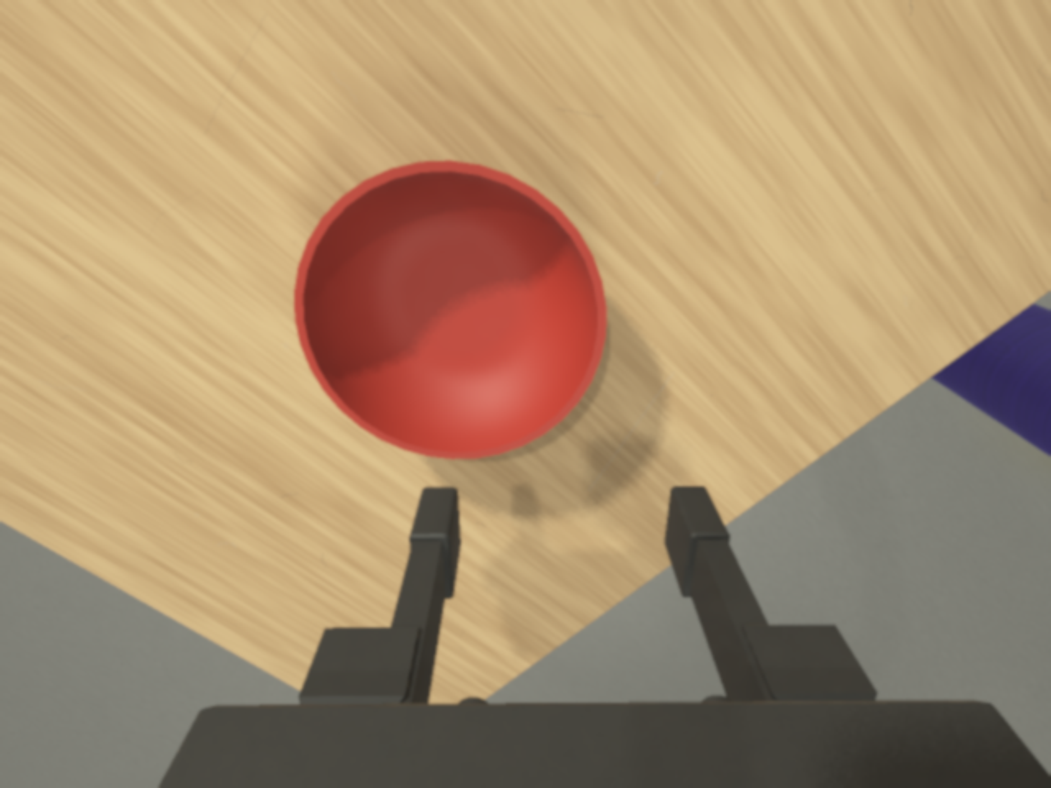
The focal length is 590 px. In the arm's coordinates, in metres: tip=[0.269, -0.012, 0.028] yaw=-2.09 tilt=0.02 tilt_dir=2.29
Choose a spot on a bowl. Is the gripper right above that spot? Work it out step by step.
Bowl: at (450, 309)
Going straight down, the gripper lands at: (550, 377)
Error right in the image ≈ -0.037 m
Error up in the image ≈ 0.023 m
Image right, in the arm's axes = (cos(yaw), sin(yaw)) = (cos(-2.09), sin(-2.09)) = (-0.496, -0.868)
Image up, in the arm's axes = (-sin(yaw), cos(yaw)) = (0.868, -0.496)
Move = error right · image right + error up · image up = -0.037 · (-0.496, -0.868) + 0.023 · (0.868, -0.496) = (0.038, 0.021) m
New position = tip + move = (0.269, -0.012) + (0.038, 0.021) = (0.307, 0.009) m
Length of the move = √(0.038² + 0.021²) = 0.043 m
Lined up (within 0.02 m)? 0.043 ≥ 0.02, so no
